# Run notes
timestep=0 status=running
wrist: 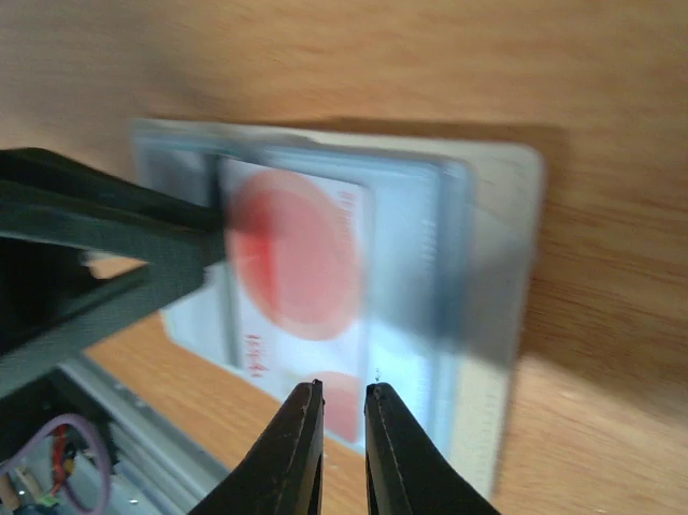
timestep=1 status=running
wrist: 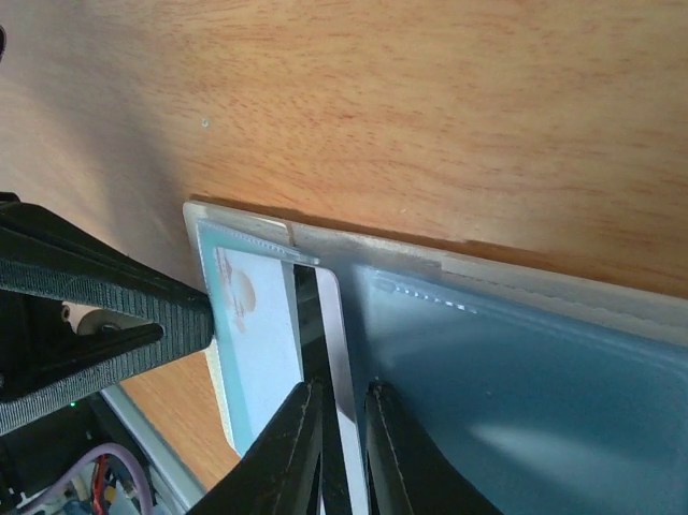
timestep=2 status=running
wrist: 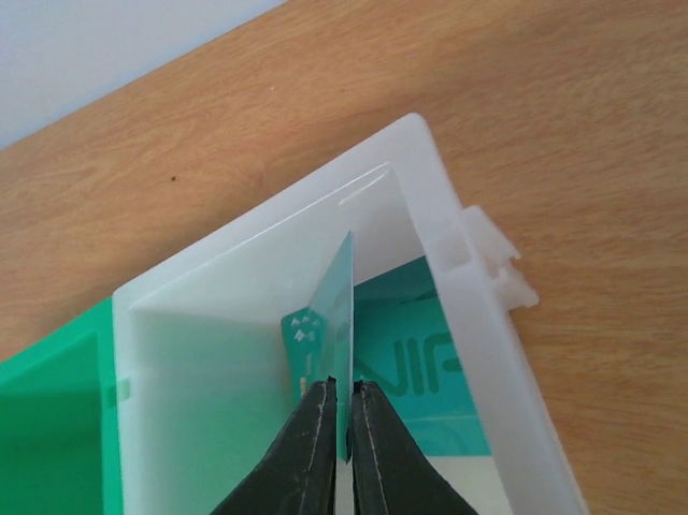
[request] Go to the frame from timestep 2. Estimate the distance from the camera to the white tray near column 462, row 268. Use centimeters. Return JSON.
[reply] {"answer_cm": 8.3}
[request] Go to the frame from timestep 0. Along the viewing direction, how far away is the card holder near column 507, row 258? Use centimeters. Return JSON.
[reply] {"answer_cm": 9.3}
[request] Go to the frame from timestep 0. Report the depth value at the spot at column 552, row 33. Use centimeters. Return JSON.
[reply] {"answer_cm": 7.8}
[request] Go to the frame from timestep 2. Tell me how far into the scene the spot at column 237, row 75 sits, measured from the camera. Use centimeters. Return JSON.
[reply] {"answer_cm": 26.1}
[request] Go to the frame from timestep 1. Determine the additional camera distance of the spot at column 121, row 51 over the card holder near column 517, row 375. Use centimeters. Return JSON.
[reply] {"answer_cm": 7.6}
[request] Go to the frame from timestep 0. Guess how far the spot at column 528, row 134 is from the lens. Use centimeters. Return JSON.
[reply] {"answer_cm": 8.6}
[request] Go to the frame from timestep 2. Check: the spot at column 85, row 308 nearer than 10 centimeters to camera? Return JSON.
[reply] {"answer": false}
